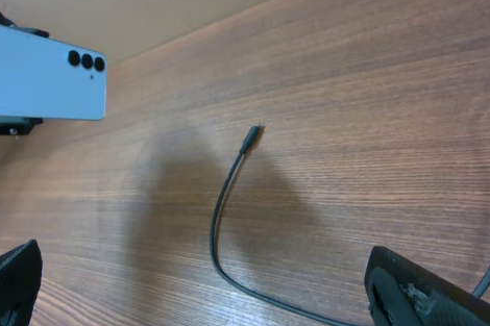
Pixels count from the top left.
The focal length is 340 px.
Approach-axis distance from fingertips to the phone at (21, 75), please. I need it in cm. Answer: 19.0
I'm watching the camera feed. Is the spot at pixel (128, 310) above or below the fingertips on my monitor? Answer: below
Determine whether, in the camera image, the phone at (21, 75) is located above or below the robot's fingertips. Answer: above
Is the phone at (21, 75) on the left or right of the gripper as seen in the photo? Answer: left
